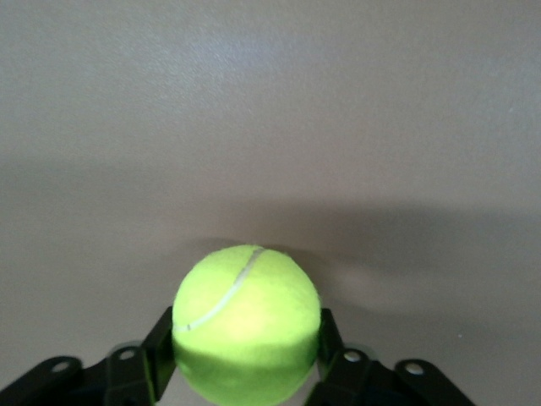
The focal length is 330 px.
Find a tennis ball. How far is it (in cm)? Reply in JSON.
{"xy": [247, 309], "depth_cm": 12.0}
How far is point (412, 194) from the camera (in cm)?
15.3
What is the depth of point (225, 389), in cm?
11.8
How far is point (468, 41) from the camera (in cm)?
13.4
